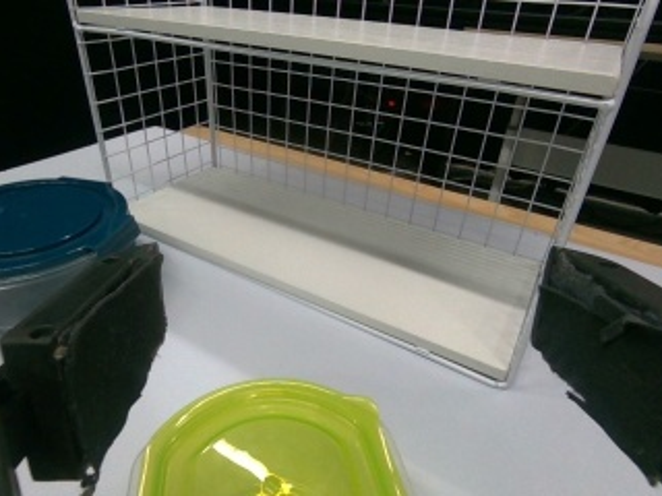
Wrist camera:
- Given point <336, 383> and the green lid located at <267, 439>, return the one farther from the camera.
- point <336, 383>
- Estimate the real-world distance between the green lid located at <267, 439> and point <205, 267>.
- 23.3 cm
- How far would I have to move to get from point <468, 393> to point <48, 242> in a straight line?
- 29.7 cm
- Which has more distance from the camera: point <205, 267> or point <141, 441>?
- point <205, 267>
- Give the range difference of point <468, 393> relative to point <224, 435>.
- 10.7 cm
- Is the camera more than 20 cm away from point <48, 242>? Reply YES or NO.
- YES
